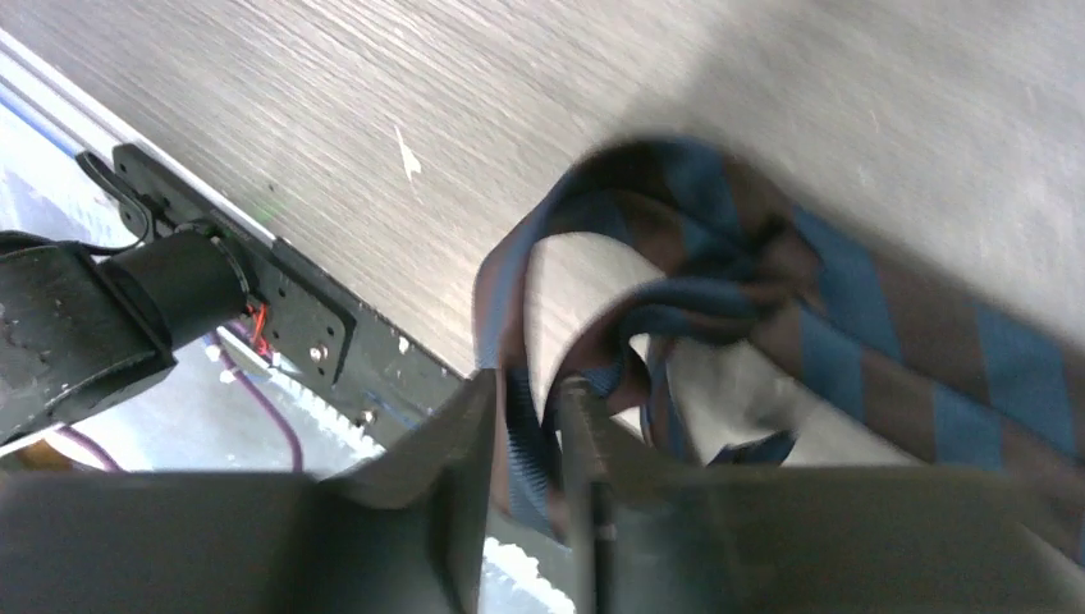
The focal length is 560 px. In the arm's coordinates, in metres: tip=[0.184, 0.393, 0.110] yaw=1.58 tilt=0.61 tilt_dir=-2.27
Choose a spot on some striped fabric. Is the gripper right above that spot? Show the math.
Striped fabric: pixel (955, 380)
Going straight down, the gripper lands at: (638, 261)
Error right in the image ≈ 0.113 m
Error up in the image ≈ -0.019 m
Image right, in the arm's axes = (cos(yaw), sin(yaw)) = (cos(1.58), sin(1.58)) = (-0.009, 1.000)
Image up, in the arm's axes = (-sin(yaw), cos(yaw)) = (-1.000, -0.009)
Move = error right · image right + error up · image up = 0.113 · (-0.009, 1.000) + (-0.019) · (-1.000, -0.009) = (0.018, 0.113) m
New position = tip + move = (0.184, 0.393) + (0.018, 0.113) = (0.202, 0.506) m
Length of the move = √(0.018² + 0.113²) = 0.114 m
Lined up (within 0.02 m)? 0.114 ≥ 0.02, so no
